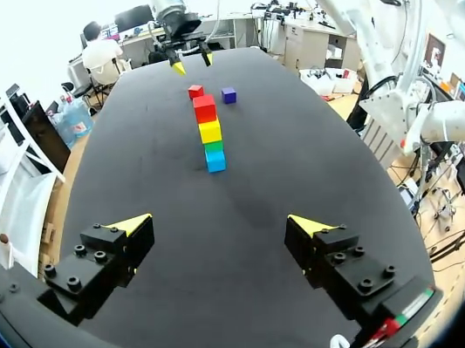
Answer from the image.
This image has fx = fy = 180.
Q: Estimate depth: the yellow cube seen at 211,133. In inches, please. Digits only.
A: 10.9
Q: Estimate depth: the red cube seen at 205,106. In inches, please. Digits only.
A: 10.2
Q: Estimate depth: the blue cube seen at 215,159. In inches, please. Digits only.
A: 12.0
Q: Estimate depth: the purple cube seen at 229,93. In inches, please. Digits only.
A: 17.6
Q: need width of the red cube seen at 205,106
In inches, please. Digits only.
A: 1.2
